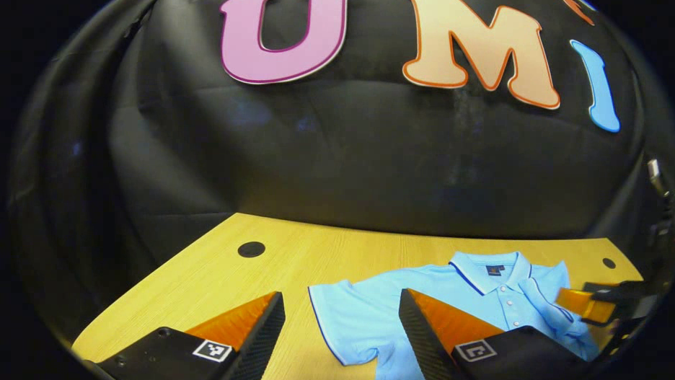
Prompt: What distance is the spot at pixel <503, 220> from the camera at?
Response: 38.0 centimeters

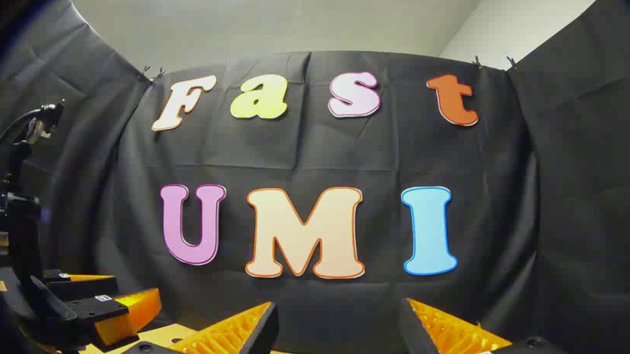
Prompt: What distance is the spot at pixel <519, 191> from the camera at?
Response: 68.8 centimeters

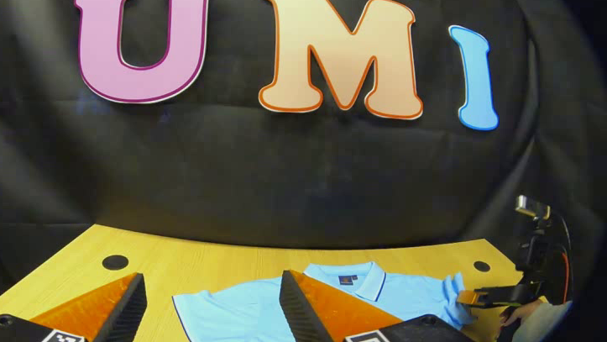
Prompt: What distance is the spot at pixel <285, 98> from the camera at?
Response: 44.0 centimeters

